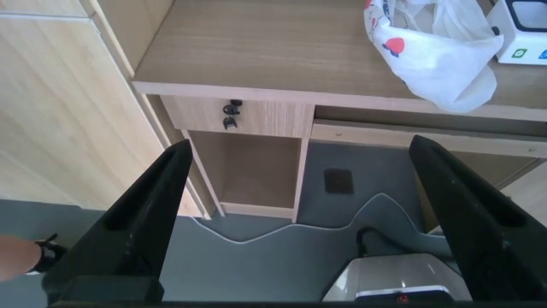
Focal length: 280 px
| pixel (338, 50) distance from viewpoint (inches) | 21 |
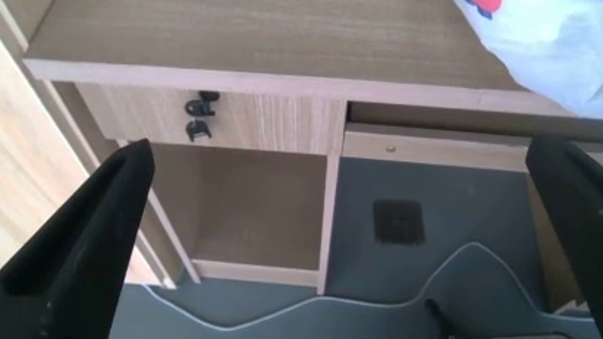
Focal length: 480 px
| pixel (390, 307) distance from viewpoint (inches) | 42 |
